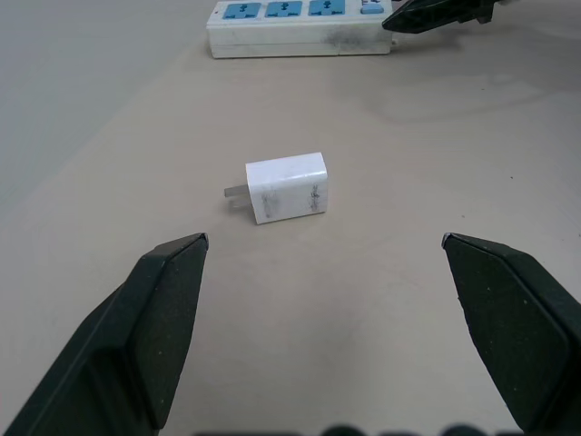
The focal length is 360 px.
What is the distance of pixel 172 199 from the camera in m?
0.238

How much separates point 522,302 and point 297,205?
0.494ft

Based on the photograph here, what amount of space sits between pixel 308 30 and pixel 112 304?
31.8cm

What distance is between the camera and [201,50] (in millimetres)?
364

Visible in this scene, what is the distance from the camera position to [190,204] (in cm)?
23.3

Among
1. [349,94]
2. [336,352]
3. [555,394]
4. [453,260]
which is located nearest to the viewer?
[555,394]

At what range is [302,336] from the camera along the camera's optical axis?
0.170 meters

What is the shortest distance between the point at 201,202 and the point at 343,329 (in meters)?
0.122

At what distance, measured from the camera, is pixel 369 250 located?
0.201m

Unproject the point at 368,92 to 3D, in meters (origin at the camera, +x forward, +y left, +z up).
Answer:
(0.295, -0.064, 0.105)

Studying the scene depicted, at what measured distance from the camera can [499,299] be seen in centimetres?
7.6

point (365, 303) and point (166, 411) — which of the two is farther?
point (365, 303)

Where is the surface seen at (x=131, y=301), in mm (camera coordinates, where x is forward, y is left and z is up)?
(64, 29, -15)

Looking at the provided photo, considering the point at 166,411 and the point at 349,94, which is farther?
the point at 349,94

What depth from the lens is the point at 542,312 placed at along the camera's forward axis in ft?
0.205

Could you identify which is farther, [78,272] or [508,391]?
[78,272]

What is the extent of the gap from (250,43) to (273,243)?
221mm

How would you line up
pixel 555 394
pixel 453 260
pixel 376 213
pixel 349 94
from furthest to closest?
pixel 349 94 → pixel 376 213 → pixel 453 260 → pixel 555 394

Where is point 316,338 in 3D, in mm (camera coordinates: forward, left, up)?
(169, -12, -56)

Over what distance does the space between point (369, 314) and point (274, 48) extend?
26.8 cm

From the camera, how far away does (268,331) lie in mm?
172

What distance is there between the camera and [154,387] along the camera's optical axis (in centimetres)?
6.6
